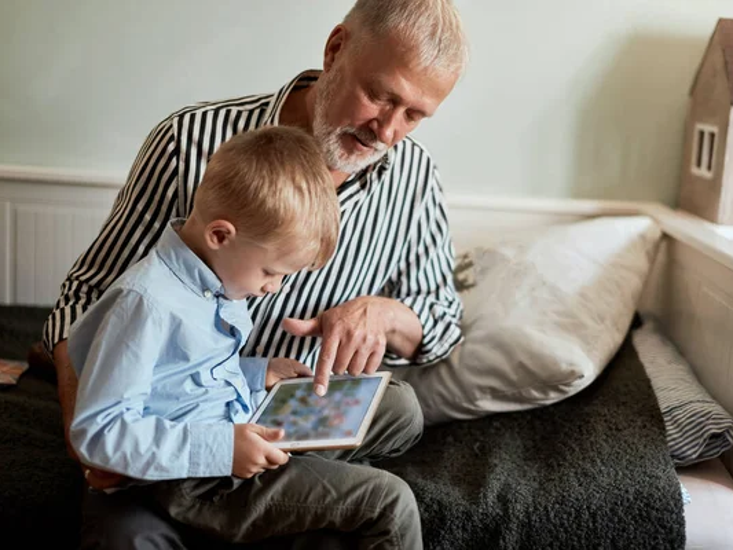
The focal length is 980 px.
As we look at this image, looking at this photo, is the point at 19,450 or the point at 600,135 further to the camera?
the point at 600,135

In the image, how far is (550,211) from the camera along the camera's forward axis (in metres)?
2.26

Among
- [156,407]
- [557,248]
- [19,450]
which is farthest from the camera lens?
[557,248]

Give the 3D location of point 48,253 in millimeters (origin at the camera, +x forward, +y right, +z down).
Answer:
(2333, -750, -50)

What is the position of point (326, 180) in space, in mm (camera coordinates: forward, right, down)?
(1295, -52, -124)

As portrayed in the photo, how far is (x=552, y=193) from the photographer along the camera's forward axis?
7.47ft

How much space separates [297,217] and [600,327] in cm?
79

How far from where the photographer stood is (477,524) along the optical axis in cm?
144

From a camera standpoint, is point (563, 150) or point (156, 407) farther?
point (563, 150)

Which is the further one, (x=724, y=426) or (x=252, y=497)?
(x=724, y=426)

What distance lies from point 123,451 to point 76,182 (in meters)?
1.23

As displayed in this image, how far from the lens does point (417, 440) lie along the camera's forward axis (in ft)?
5.57

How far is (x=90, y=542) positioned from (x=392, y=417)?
514mm

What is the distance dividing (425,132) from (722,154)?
2.14 feet

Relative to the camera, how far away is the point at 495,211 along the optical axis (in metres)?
2.28

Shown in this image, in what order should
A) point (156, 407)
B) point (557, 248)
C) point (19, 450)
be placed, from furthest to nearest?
1. point (557, 248)
2. point (19, 450)
3. point (156, 407)

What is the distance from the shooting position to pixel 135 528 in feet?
4.22

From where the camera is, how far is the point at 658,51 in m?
2.19

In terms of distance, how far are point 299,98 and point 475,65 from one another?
665 millimetres

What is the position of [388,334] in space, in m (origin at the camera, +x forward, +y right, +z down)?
(1.68, 0.04, 0.10)

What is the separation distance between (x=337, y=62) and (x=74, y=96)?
0.98 m

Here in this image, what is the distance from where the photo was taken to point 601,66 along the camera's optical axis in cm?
220

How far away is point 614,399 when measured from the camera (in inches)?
66.6
